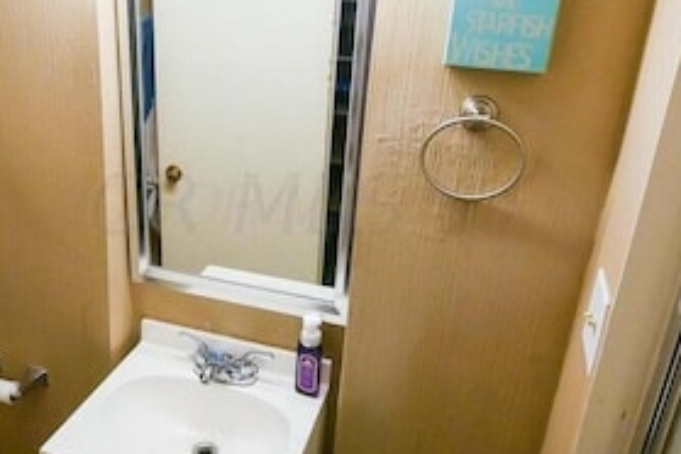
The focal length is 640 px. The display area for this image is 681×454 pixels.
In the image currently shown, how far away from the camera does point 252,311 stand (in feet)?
4.63

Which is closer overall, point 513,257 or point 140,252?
point 513,257

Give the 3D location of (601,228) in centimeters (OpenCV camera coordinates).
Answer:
(41, 0, 110)

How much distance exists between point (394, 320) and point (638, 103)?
57cm

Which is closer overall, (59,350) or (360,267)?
(360,267)

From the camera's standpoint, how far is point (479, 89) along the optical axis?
1.08 m

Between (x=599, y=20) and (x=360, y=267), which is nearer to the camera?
(x=599, y=20)

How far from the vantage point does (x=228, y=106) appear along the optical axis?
131 cm

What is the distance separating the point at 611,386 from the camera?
0.95 meters

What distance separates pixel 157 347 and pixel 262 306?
296 mm

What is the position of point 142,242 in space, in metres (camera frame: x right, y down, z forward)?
(-0.47, 0.04, 1.42)

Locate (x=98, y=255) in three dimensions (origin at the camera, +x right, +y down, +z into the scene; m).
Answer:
(-0.55, 0.06, 1.36)

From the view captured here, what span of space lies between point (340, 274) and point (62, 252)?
2.08 ft

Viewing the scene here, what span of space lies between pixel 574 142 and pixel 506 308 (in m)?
0.32

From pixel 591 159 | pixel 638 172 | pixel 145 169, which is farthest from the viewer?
pixel 145 169

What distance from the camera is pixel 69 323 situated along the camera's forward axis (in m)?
1.45

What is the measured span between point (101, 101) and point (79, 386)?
74 cm

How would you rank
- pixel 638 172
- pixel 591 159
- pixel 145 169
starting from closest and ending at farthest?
1. pixel 638 172
2. pixel 591 159
3. pixel 145 169

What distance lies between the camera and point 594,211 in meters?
1.12

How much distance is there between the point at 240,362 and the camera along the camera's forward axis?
141 cm

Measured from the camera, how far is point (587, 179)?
110 centimetres

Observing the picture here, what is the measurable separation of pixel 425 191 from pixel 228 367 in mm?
596

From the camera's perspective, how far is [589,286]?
3.67 feet
